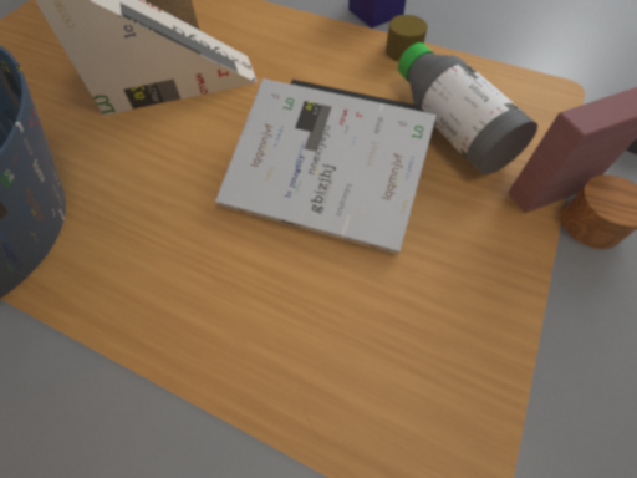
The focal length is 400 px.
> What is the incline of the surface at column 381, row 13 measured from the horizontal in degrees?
~90°
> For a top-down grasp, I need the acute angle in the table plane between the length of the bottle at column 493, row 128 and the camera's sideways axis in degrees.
~62°
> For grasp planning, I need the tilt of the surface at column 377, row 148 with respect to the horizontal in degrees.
~17°
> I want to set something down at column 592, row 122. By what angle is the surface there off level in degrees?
~0°
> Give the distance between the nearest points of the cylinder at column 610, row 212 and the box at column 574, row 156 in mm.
~5 millimetres
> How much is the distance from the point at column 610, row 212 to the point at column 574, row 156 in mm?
~48 millimetres
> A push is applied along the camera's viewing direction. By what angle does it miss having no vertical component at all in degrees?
~59°
